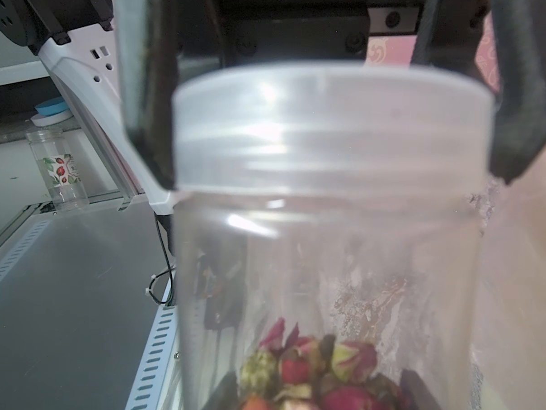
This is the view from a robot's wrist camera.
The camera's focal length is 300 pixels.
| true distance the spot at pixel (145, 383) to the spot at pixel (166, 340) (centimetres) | 5.4 |
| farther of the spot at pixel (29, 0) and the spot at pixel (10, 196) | spot at pixel (10, 196) |
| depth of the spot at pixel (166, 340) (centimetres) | 44.4 |
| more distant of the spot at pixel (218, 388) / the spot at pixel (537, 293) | spot at pixel (537, 293) |
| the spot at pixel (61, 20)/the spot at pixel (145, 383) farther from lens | spot at pixel (145, 383) |
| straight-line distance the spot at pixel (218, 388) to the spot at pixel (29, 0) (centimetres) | 38.2 |
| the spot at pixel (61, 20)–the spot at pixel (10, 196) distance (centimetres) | 76.5 |
